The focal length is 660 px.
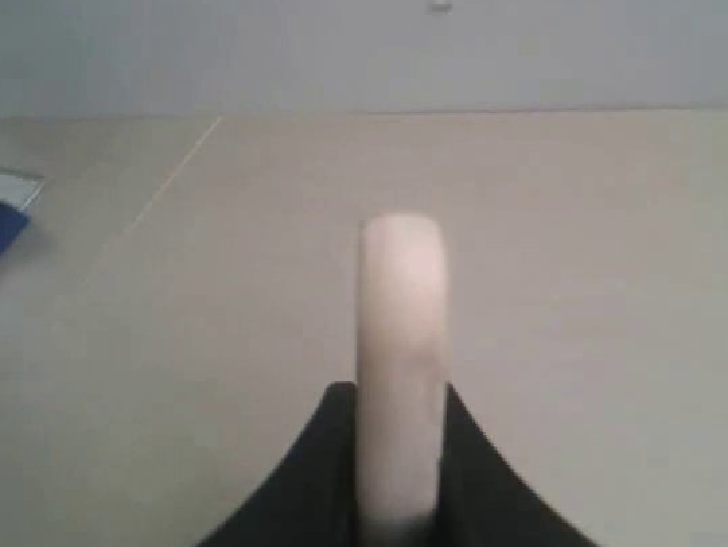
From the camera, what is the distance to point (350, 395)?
11.1 cm

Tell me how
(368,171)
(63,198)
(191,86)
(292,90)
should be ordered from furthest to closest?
(63,198)
(191,86)
(292,90)
(368,171)

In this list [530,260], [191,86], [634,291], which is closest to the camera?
[634,291]

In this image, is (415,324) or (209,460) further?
(209,460)

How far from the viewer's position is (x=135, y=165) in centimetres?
106.5

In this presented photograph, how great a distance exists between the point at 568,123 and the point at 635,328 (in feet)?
0.709

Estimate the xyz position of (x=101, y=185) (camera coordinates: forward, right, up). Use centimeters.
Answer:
(109.6, -42.6, 14.4)

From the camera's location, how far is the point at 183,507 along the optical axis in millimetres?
556

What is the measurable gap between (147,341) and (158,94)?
0.471 meters

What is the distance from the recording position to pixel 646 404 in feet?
1.275

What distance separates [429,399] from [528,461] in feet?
1.165

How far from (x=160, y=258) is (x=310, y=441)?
779mm

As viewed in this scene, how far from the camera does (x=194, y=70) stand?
0.889 meters

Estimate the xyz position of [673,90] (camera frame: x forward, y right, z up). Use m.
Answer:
(0.484, 0.230, 0.135)

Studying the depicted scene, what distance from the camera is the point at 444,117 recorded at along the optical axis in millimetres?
668

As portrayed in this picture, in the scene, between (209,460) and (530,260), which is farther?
(209,460)

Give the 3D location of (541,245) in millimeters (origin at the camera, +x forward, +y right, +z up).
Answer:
(501, 135, 21)

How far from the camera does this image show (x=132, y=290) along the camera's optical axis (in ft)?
2.705

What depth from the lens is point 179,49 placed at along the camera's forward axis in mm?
858

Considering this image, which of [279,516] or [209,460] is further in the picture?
[209,460]

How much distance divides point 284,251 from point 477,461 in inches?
24.05

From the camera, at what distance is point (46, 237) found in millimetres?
1096

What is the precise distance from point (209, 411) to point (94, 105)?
861mm
